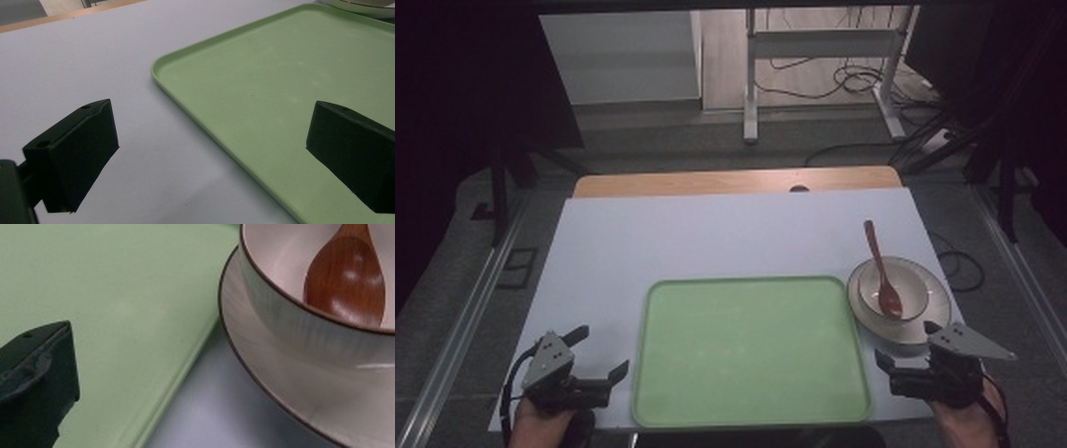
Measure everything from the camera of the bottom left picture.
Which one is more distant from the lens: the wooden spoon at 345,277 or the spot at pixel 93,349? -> the spot at pixel 93,349
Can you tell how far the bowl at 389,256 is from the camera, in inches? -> approximately 7.5 inches
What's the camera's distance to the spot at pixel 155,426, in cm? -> approximately 17.2 centimetres
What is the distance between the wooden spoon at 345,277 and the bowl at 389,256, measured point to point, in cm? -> approximately 4.2 centimetres
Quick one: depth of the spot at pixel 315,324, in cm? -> approximately 12.9 centimetres
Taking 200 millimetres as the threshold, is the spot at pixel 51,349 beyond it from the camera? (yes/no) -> no
